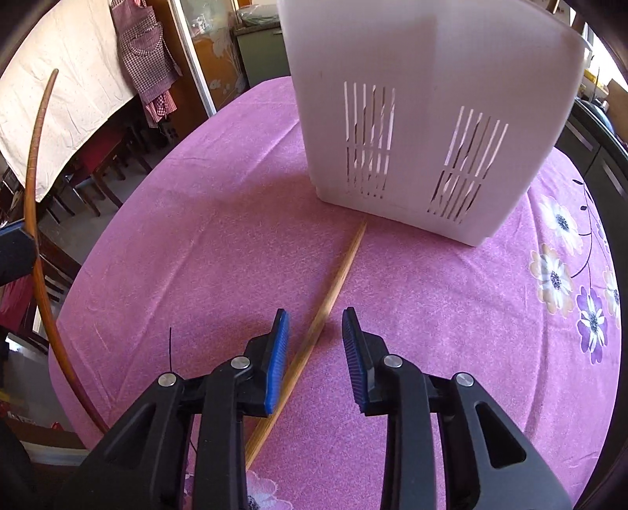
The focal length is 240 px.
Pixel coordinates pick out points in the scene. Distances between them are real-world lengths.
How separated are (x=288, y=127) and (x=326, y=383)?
0.820 feet

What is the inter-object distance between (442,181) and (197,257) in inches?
6.68

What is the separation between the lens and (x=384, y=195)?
0.467 ft

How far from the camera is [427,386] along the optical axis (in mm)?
66

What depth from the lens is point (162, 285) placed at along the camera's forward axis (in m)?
0.157

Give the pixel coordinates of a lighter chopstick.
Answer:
(326, 314)

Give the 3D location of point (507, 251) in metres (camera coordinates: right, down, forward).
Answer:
(0.148, -0.006, 0.139)

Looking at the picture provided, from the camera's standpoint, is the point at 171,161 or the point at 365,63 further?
the point at 171,161

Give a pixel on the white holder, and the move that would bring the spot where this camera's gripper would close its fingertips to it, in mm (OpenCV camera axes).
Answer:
(424,118), offset (49, -100, -43)

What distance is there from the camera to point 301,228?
167 millimetres

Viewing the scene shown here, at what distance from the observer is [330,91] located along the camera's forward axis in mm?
94

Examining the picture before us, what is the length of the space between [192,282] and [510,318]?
0.219 metres

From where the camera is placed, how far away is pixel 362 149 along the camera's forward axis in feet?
0.390

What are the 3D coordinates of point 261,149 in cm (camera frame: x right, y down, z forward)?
(-5.2, -11.2, 22.5)

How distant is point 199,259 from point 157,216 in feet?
0.278

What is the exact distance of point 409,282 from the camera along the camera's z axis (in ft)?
0.456

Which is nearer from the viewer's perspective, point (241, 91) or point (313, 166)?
point (313, 166)

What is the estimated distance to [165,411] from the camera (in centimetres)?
5.0

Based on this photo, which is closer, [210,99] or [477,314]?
[477,314]
